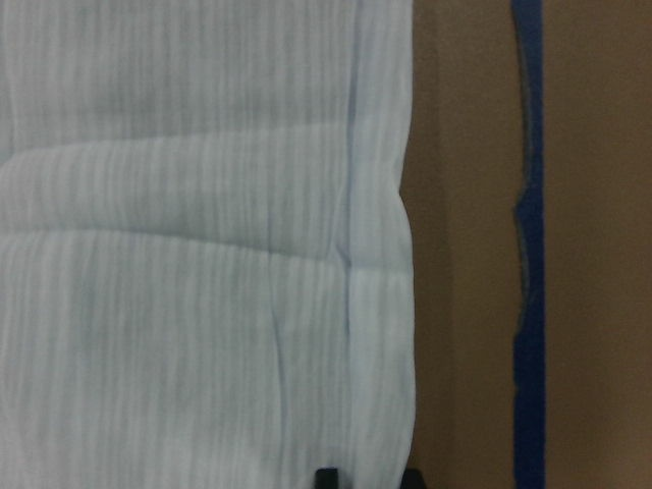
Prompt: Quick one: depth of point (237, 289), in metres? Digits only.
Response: 0.150

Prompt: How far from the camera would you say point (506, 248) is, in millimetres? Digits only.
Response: 149

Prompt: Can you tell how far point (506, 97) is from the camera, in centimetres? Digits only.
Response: 14.9

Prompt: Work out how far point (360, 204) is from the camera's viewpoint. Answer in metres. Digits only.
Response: 0.148

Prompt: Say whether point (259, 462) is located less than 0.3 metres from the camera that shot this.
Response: Yep.

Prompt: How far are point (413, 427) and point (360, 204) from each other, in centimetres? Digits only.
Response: 7.3

